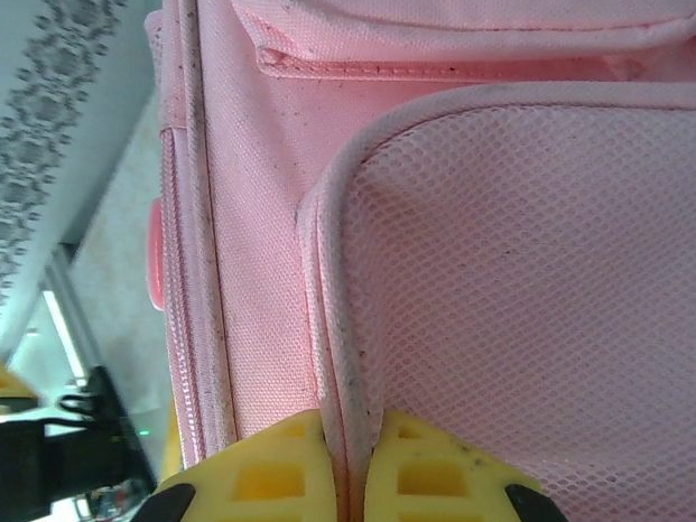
pixel (26, 147) camera range	526 mm.
estimated depth of pixel (147, 417)	452 mm.
pixel (492, 310) range from camera	92 mm.
range pixel (388, 31) to pixel (359, 447)	97 mm.
